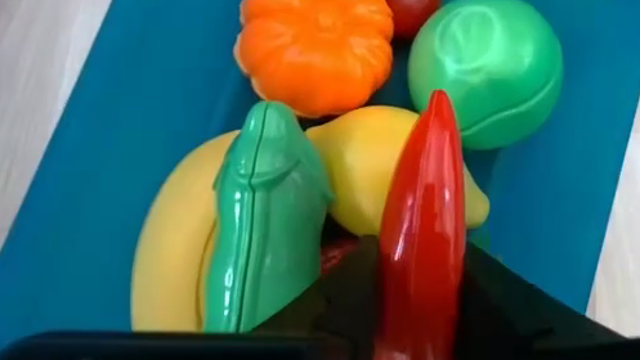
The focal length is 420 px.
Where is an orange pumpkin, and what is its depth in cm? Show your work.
Pixel: (317, 32)
Edge pixels: (237, 37), (392, 37)
Apparent size = 392 - 237 = 155 px
Real size ≈ 4.8 cm
Distance = focal length × real size / apparent size = 420 × 4.8 / 155 = 13.0 cm
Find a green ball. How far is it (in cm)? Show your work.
Pixel: (484, 67)
Edge pixels: (429, 20), (547, 117)
Apparent size = √((547 - 429)² + (117 - 20)²) = 153 px
Real size ≈ 4.7 cm
Distance = focal length × real size / apparent size = 420 × 4.7 / 153 = 12.9 cm
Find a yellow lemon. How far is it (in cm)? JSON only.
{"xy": [357, 165], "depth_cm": 11.9}
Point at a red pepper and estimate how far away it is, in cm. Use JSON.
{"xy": [423, 228], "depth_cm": 8.1}
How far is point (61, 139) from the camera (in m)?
0.148
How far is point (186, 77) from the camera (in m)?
0.152
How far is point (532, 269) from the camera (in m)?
0.156
